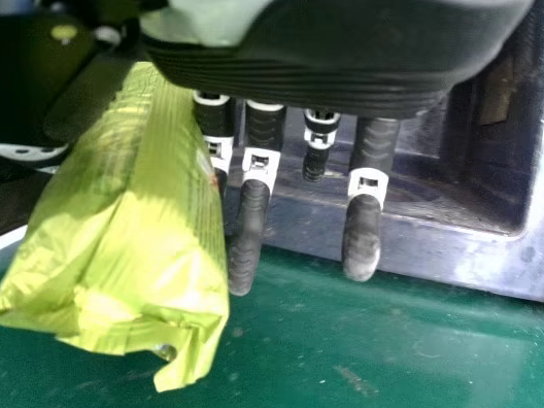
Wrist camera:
viewer distance to the spot at column 529, row 358 (mm) = 145
range to the spot at column 277, row 386 (mm) = 129
the spot at column 250, row 369 depth estimate (mm) = 137
farther item, the spot at column 497, row 321 vs the spot at column 355, row 382 = spot at column 497, row 321
camera range to the spot at column 388, row 327 (mm) = 177
d(the spot at column 497, row 321, the spot at column 250, row 369) (mm) = 139
